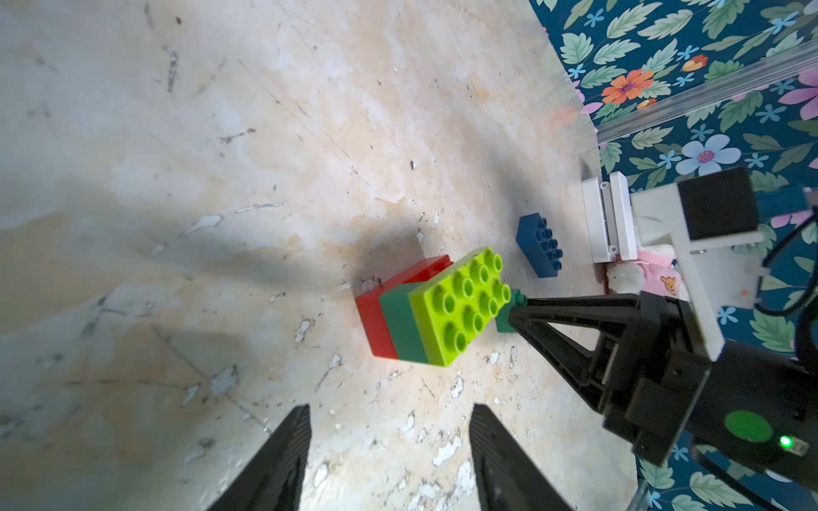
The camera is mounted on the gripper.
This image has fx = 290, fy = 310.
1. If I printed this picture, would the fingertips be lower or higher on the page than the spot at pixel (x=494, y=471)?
higher
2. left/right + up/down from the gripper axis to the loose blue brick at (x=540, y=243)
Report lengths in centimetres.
15 right, 3 down
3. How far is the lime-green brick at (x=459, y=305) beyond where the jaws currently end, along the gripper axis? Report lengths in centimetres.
4
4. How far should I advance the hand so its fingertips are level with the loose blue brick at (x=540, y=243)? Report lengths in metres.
0.20
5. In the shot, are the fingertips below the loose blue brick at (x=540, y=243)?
yes
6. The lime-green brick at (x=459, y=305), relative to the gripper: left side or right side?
right
